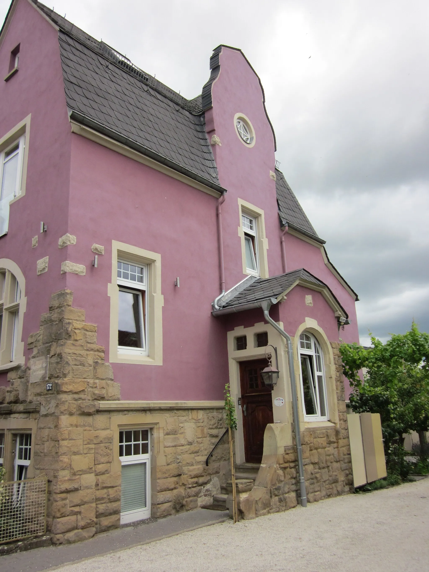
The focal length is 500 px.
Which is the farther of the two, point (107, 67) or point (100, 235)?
point (107, 67)

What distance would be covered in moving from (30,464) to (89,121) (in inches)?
217

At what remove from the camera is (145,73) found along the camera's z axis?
48.1 ft

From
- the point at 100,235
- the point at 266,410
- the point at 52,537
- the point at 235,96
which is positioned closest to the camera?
the point at 52,537

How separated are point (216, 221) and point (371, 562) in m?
7.26

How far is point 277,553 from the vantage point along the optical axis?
6.13 meters

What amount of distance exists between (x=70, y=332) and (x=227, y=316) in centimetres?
382

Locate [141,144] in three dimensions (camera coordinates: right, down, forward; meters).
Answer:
(-1.36, -2.62, 9.20)

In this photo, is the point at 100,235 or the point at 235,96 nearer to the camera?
the point at 100,235

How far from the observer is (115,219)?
8.65m

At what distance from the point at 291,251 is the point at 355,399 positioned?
4.35 metres

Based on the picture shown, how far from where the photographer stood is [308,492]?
9148 millimetres

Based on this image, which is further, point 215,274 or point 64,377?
point 215,274

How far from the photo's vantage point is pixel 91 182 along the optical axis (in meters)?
8.43

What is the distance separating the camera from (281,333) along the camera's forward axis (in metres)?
9.31

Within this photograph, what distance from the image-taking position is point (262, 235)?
12680 mm

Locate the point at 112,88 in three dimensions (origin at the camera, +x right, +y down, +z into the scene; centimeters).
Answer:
(-204, -395, 993)

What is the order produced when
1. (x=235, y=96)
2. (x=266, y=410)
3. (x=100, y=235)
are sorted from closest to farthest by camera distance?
(x=100, y=235)
(x=266, y=410)
(x=235, y=96)

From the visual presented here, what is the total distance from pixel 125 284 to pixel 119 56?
8.72 meters

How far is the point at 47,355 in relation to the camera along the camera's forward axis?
762 centimetres

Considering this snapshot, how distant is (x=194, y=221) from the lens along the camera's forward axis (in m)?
10.4

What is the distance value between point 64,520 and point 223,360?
14.5 feet

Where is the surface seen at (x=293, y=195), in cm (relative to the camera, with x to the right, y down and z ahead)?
(254, -292, 1605)
